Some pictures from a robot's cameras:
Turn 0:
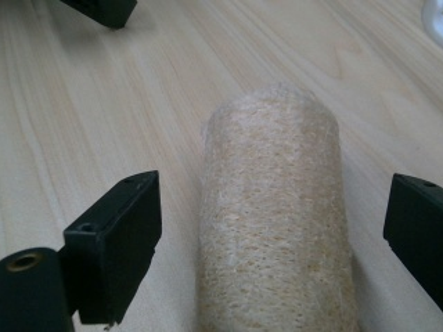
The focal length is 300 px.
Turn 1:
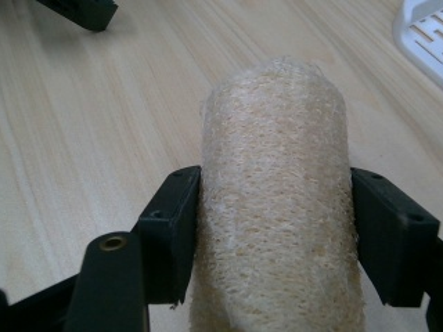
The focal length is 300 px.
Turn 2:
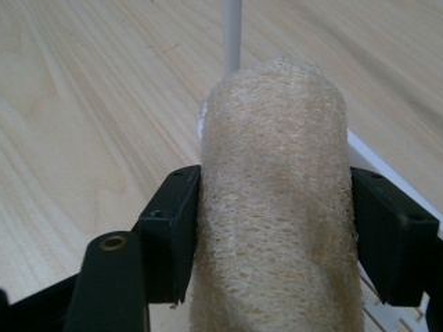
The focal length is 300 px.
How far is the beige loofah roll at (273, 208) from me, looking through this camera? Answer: It's about 65 mm away.
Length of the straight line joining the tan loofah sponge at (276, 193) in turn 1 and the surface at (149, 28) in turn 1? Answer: My estimate is 172 mm.
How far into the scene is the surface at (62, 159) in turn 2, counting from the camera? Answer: 163 mm.
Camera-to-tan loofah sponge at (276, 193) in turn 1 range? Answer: Depth: 65 mm.
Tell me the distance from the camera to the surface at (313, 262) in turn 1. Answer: Looks like 61 mm.
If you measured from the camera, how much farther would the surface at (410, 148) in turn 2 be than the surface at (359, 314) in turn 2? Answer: Roughly 93 mm farther from the camera.
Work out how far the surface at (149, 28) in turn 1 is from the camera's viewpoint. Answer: About 197 mm from the camera.
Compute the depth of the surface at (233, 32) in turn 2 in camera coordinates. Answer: The camera is 122 mm from the surface at (233, 32) in turn 2.
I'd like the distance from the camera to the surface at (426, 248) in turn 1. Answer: 62 mm, roughly.
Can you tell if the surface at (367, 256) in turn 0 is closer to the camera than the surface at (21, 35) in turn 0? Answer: yes
